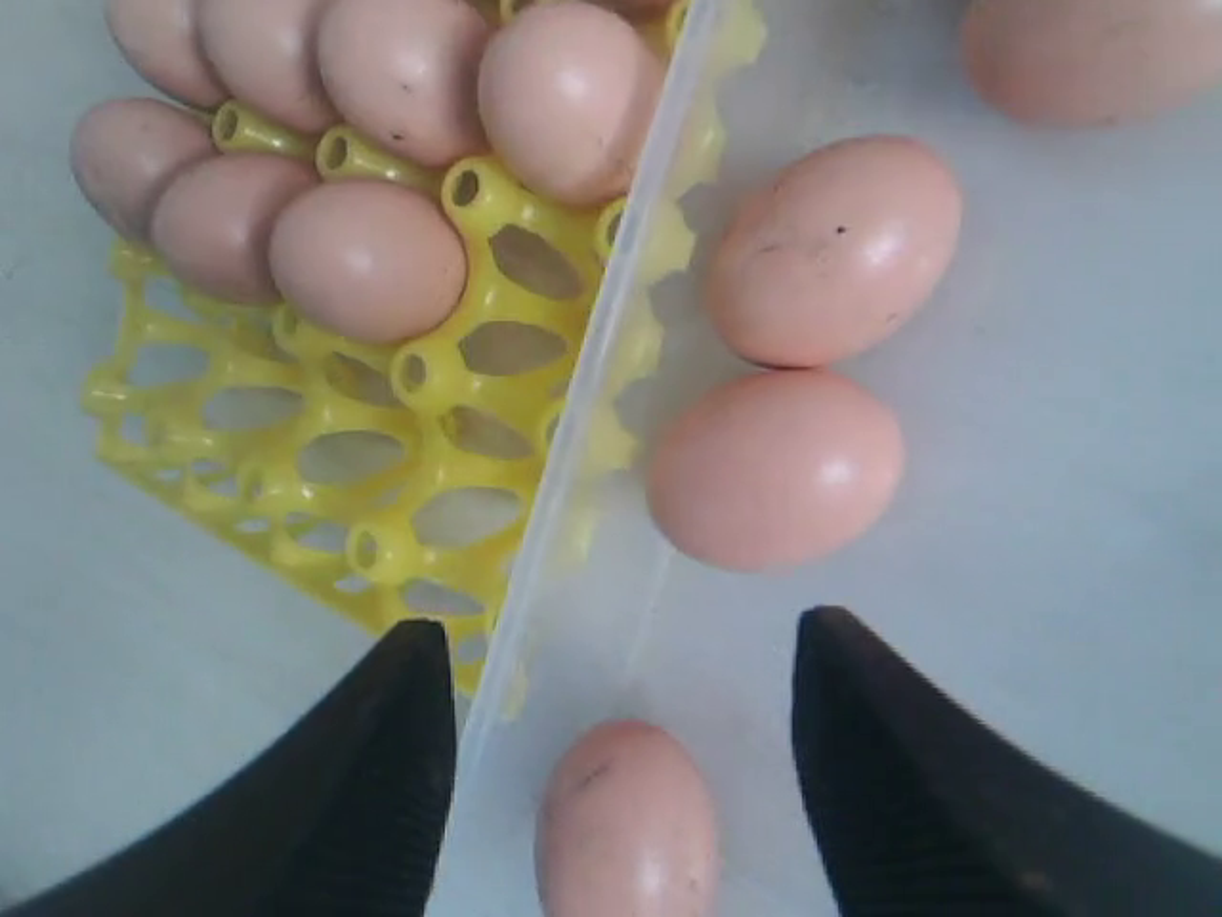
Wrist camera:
Of the tray and the loose eggs, which lies nearer to the camera?
Answer:
loose eggs
Quick check: width of one of the loose eggs? Answer in inches.
Answer:
2.2
